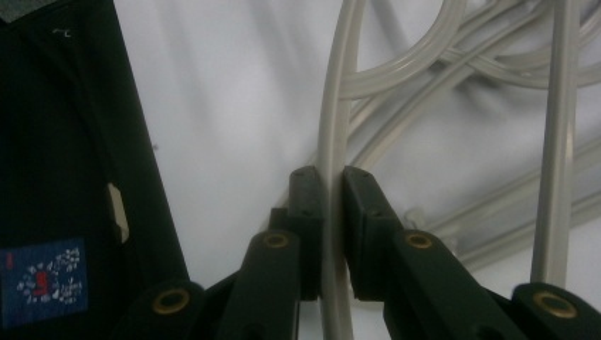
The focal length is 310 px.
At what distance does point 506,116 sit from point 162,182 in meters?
0.199

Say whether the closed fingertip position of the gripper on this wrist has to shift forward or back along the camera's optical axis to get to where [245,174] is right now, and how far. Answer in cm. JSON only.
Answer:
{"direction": "forward", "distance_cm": 6.4}

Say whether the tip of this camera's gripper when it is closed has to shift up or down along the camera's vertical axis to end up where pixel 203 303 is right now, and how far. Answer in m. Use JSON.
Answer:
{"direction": "down", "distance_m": 0.018}

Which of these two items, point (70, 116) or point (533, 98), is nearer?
point (533, 98)

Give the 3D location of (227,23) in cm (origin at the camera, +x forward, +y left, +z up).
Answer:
(19.1, 4.5, 9.1)

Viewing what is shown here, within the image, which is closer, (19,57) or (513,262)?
(513,262)

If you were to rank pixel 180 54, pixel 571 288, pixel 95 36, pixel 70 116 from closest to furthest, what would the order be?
pixel 571 288
pixel 180 54
pixel 70 116
pixel 95 36

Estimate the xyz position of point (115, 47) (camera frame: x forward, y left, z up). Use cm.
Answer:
(27.1, 16.4, 10.9)

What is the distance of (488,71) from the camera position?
164 mm

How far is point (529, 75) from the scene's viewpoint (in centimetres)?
16.6

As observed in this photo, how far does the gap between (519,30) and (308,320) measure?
0.649ft

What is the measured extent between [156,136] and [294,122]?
0.083 m

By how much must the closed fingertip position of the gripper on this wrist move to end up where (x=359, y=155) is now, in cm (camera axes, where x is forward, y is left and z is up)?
(5.9, -2.4, 1.5)

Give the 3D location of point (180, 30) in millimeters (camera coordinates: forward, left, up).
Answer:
(192, 75, 88)

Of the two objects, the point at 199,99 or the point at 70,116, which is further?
the point at 70,116

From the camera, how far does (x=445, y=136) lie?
0.172 meters

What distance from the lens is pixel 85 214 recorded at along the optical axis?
0.790 feet

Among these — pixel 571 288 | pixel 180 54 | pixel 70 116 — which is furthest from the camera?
pixel 70 116

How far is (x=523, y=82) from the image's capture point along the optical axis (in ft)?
0.539

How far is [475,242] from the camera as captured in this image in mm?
163

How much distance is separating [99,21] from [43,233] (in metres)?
0.192

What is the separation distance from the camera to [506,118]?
0.171 m

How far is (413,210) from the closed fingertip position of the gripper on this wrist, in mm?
78

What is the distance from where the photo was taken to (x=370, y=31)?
0.183 m

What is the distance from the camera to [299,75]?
18.3 cm

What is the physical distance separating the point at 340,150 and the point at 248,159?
82 mm

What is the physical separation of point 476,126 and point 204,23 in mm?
173
